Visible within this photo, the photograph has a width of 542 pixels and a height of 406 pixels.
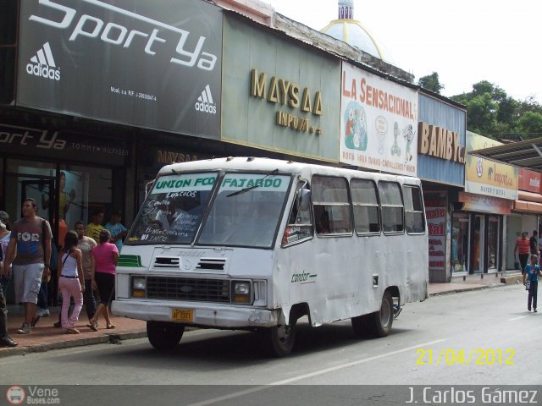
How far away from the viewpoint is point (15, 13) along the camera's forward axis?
38.9 feet

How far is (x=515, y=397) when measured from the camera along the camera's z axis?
8062 millimetres

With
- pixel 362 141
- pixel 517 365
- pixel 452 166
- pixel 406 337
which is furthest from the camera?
pixel 452 166

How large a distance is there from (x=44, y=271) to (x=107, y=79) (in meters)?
3.71

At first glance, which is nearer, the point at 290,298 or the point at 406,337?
the point at 290,298

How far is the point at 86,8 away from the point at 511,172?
25.7 m

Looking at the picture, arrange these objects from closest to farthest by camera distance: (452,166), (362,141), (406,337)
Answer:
(406,337) < (362,141) < (452,166)

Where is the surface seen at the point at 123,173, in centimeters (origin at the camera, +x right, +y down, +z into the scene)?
(-321, -63, 1639)

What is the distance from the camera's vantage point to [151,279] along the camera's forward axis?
10195mm

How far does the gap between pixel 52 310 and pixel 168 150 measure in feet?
14.6

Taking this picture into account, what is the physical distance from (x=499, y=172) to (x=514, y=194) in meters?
2.40

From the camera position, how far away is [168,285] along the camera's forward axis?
33.1 ft

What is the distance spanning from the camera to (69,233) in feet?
39.8

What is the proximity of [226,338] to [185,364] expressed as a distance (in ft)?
9.02

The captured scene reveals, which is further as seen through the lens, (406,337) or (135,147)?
(135,147)

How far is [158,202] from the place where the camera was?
11.0 meters

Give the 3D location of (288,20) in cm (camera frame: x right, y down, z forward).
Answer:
(58, -608, 2517)

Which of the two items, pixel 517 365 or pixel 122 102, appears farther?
pixel 122 102

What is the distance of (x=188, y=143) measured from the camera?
17.2 m

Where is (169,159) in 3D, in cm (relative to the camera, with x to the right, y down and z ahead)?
(-228, -98, 1702)

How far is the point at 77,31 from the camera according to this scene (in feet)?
42.3

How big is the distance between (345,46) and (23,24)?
19597mm

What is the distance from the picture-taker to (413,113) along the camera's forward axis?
84.4ft
